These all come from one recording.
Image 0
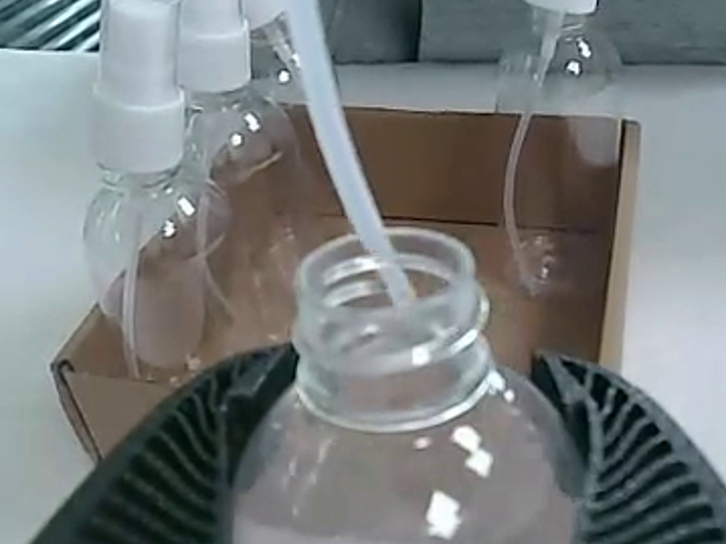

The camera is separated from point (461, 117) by 0.336 m.
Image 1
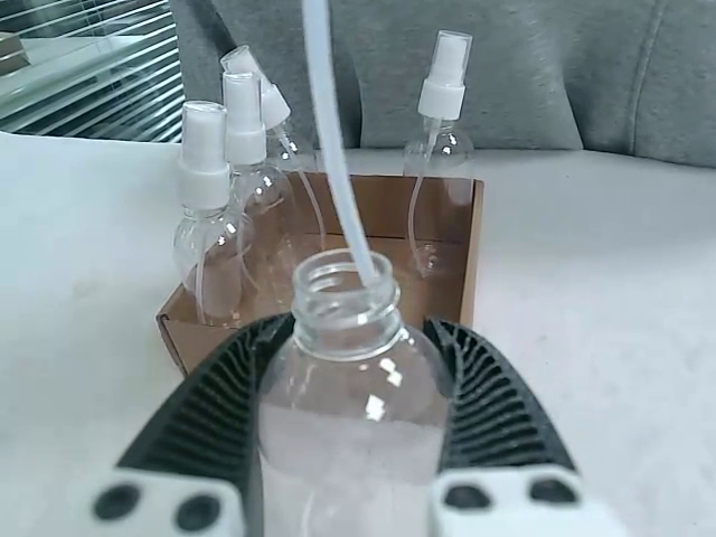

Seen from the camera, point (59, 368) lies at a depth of 0.304 m.
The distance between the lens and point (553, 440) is 0.086 m.
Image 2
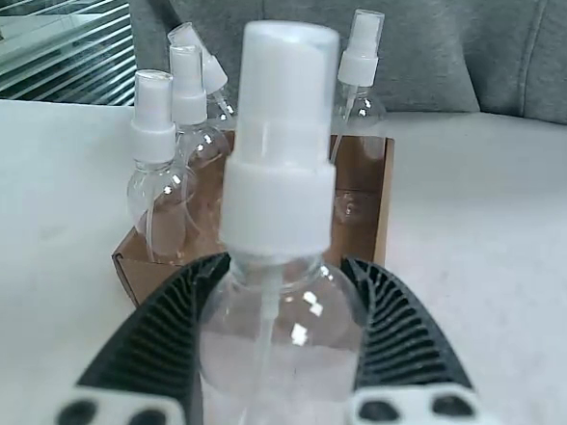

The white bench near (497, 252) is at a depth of 0.301 m.
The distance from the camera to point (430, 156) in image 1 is 0.291 m.
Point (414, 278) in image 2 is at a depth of 0.289 m.
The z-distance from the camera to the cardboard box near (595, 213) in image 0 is 0.335 m.
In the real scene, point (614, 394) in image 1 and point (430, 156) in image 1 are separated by 0.161 m, point to point.
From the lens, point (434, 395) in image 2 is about 0.076 m away.
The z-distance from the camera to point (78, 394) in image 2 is 0.077 m.
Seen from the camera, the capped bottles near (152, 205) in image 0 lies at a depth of 0.235 m.
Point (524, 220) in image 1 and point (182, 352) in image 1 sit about 0.263 m from each other.
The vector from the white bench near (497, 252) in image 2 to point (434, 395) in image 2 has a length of 0.257 m.
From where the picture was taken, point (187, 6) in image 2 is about 0.404 m away.
